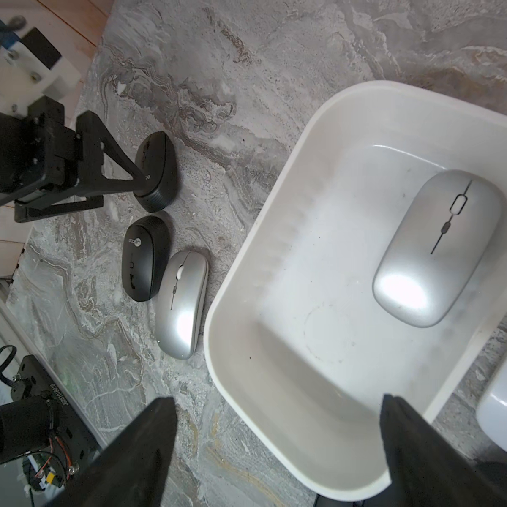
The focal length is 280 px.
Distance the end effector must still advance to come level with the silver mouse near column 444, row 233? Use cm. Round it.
13 centimeters
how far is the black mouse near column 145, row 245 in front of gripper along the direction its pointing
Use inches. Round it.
9 inches
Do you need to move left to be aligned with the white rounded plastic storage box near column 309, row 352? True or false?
False
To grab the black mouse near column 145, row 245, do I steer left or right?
Left
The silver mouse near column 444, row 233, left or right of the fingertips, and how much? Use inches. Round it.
5 inches right
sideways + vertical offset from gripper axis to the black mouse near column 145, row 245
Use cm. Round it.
16 centimeters left, 5 centimeters down
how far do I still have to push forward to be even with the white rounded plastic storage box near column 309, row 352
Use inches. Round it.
5 inches
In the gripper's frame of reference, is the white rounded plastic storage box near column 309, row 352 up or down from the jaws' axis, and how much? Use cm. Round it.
11 centimeters down
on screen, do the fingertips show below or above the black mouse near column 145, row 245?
Below
